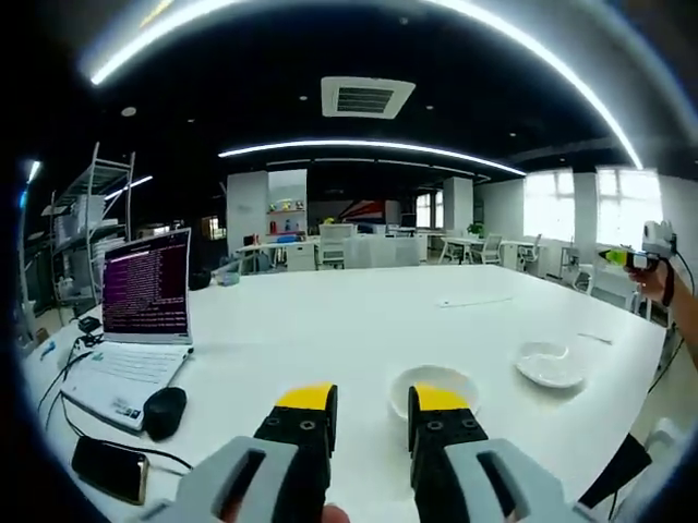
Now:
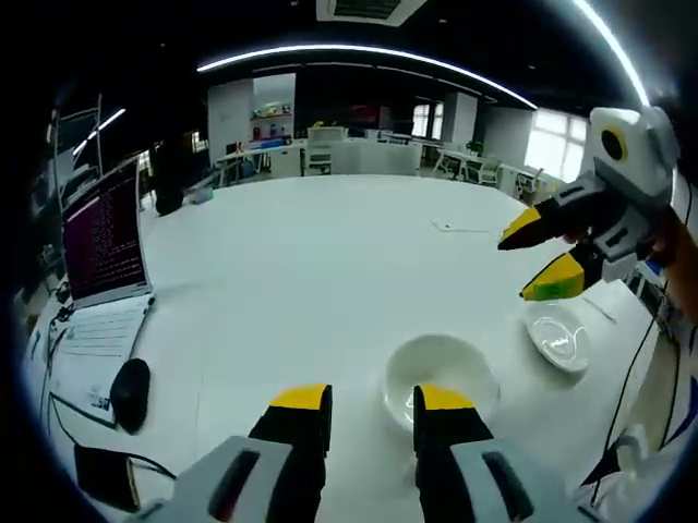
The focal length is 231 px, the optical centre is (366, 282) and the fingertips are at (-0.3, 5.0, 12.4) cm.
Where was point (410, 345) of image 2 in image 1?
[411, 373]
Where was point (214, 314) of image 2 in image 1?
[253, 367]
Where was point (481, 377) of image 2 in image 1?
[476, 399]
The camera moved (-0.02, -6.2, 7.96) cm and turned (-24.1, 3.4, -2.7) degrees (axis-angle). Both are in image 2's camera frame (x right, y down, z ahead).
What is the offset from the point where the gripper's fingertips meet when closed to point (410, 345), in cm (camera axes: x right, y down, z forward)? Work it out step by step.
Match in image 1: (411, 373)
Lens distortion: small
With the camera's turn undone = (411, 373) rotated by (24.1, -3.4, 2.7) degrees = (392, 273)
Shift in y = 273 - 345 = -72 px
Pixels from centre = 273 - 282 = -9 px
Depth = (focal length * move down - pixels from centre * move ahead) / shift = (231 * (-6.2) - (-9) * 7.96) / (-72) = (-1432.2 - (-71.64)) / (-72) = -1360.56 / (-72) = 18.9 cm
Right of the camera ≈ 3.7 cm
Down from the camera ≈ 5.4 cm
From the fingertips = (right, down, depth) - fingertips = (3.7, 5.4, 18.9) - (-0.3, 5.0, 12.4) = (4.0, 0.4, 6.5) cm
Between the fingers? no
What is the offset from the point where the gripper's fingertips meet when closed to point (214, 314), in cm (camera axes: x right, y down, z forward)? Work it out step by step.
Match in image 1: (253, 367)
Lens distortion: too large to triangulate
Depth by eye ≈ 27.7 cm
Right of the camera ≈ -21.9 cm
Down from the camera ≈ 4.5 cm
From the fingertips = (right, down, depth) - fingertips = (-21.9, 4.5, 27.7) - (-0.3, 5.0, 12.4) = (-21.6, -0.5, 15.3) cm
Between the fingers? no
